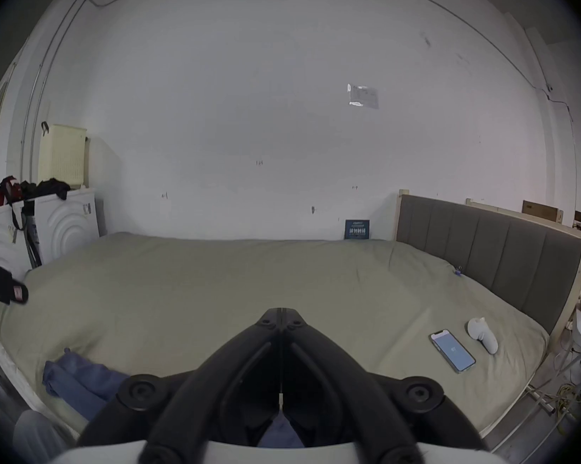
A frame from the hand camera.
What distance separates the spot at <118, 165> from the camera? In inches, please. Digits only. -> 41.0
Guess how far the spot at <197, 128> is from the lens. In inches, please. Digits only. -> 41.4
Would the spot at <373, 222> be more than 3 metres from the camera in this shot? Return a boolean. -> False
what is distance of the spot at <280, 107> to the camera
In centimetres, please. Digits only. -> 106.8
